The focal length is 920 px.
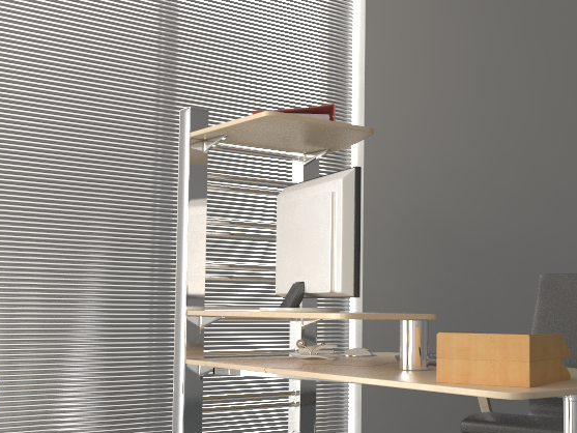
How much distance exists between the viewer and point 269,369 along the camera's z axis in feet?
8.48

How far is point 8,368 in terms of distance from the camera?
360cm

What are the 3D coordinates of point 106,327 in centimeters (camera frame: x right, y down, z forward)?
(-75, 46, 384)

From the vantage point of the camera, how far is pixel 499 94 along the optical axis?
5.27m

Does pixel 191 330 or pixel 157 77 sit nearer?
pixel 191 330

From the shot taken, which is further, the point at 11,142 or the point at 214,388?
the point at 214,388

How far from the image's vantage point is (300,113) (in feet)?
9.76

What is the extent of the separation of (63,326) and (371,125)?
6.11ft

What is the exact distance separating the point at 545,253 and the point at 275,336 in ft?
6.41

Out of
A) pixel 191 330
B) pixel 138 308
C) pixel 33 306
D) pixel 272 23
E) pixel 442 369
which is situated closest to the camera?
pixel 442 369

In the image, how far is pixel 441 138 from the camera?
4.97 metres

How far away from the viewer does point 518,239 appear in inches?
208

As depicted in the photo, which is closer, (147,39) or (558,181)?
(147,39)

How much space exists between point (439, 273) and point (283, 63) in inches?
55.2

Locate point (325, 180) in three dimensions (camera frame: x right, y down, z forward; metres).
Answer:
(0.11, -0.11, 2.75)

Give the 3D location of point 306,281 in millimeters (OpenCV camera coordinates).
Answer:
(54, 196, 2774)

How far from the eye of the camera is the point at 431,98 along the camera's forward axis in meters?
4.94

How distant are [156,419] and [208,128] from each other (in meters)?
1.54

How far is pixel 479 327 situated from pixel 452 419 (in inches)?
20.9

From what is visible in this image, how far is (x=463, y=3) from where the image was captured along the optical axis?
16.9ft

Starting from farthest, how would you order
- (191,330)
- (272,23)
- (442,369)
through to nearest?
(272,23), (191,330), (442,369)

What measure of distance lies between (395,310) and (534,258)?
114 cm

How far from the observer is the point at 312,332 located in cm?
331
